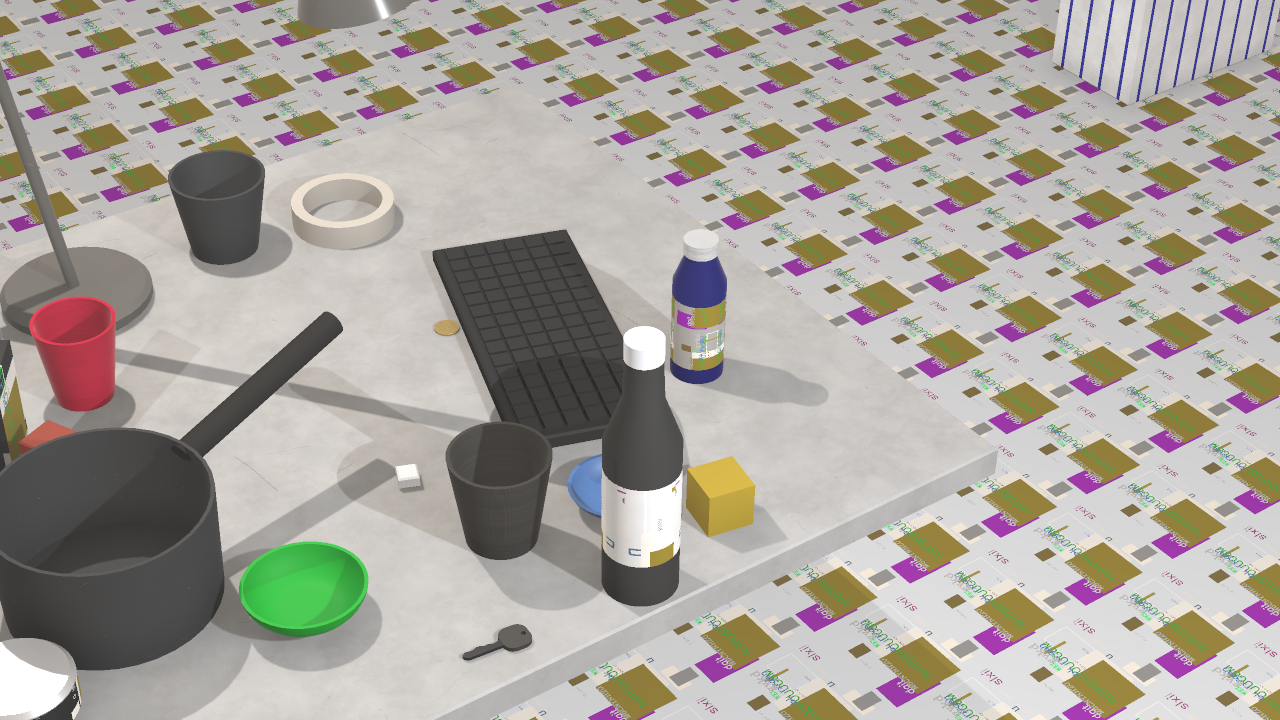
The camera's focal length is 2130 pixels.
Tell me how far into the scene the coin at (446, 327) sits, measured from the camera. In meters, please. Round it. Tell me briefly.
1.9 m from the camera.
How much distance lies between the pot at (124, 523) and the coin at (446, 327), point to point in meters? Round it. Tell me briefly.
Somewhere around 0.4 m.
what is distance of the spot at (466, 604) to the camera
In meters, please. Round it. Answer in a sentence.
I'd estimate 1.6 m.
distance from camera to the cup at (77, 350) in meters? Round it. Tell me briefly.
About 1.8 m from the camera.
What's the camera's distance to the pot at (124, 523) in meters? Round it. Answer in a sentence.
Its depth is about 1.7 m.
The block at (407, 476) and the spot at (666, 88): distance in meters? Round it. Tell me briefly.
About 2.3 m apart.
depth of the block at (407, 476)
In meters, please. Round it. Tell me briefly.
Estimated at 1.7 m.
Tell me which of the spot at (670, 705) and the spot at (651, 329) is more distant from the lens. Answer in a sentence.
That would be the spot at (670, 705).
